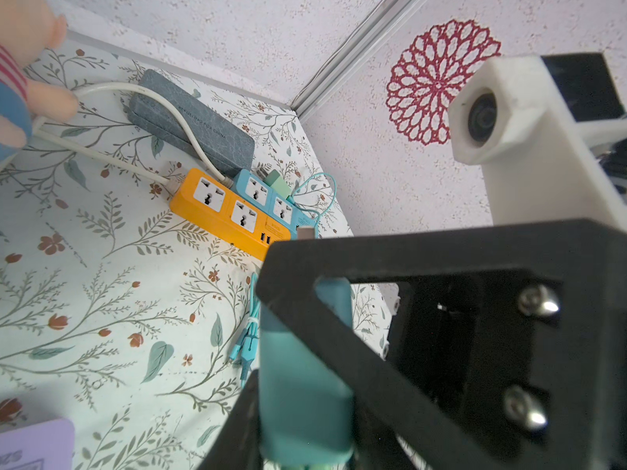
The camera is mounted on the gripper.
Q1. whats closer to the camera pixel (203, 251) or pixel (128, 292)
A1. Pixel (128, 292)

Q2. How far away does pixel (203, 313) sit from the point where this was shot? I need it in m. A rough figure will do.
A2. Approx. 0.27 meters

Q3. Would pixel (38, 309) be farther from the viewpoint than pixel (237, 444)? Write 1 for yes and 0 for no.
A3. 1

